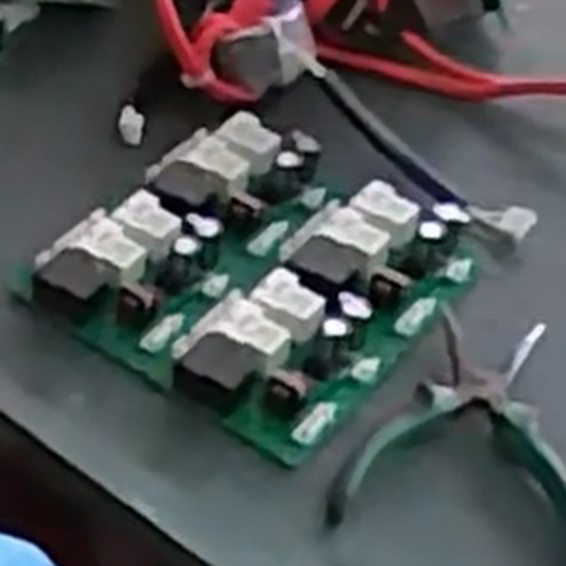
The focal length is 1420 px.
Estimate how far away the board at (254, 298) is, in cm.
74.6
